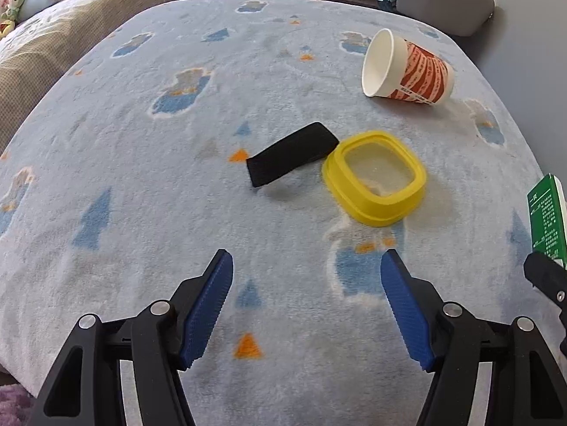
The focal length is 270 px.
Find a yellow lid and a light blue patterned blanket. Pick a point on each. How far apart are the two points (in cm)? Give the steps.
Yellow lid: pixel (354, 191), depth ~ 16.6 cm
Light blue patterned blanket: pixel (112, 197), depth ~ 16.1 cm
Gap across the image ~ 17.3 cm
Depth gap = 16.6 - 16.1 = 0.5 cm
Total distance = sqrt(gap across the image**2 + depth gap**2) = sqrt(17.3**2 + 0.5**2) = 17.3 cm
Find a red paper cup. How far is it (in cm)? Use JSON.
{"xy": [398, 69], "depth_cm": 20.6}
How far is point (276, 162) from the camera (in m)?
0.160
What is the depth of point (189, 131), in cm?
20.3
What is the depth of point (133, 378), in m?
0.098
